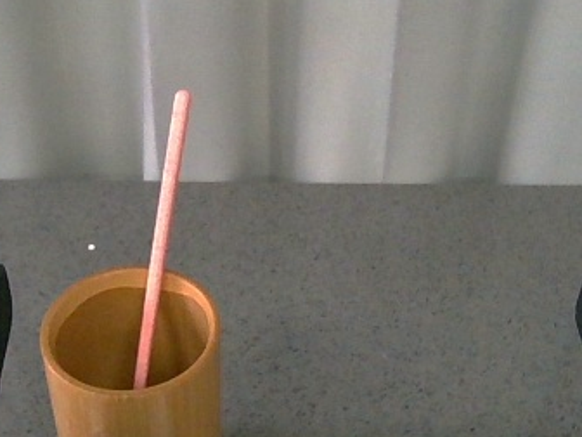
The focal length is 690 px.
**From the wrist cam's point of view, where is the holder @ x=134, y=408 relative to the gripper's aim, horizontally and vertically? (Unit: cm)**
Needs 4.5 centimeters to the left and 16.9 centimeters down to point at the holder.

**To center the gripper on the chopstick, go left or right?**
The answer is left.

**Tell me how much farther the gripper must advance to line up with the holder. (Unit: cm)**
11.0 centimeters.

**Would a 40 centimeters advance of the TCP along its approach vector fall short of the chopstick? Reply YES or NO.**
NO

